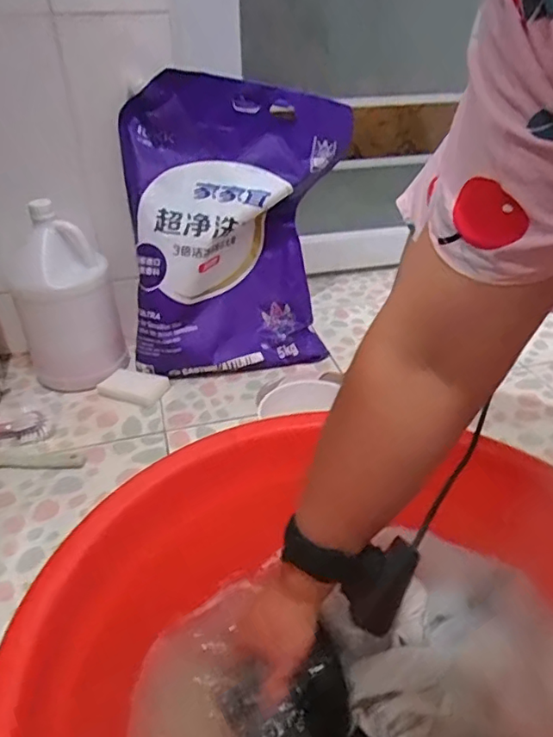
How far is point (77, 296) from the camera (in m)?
0.844
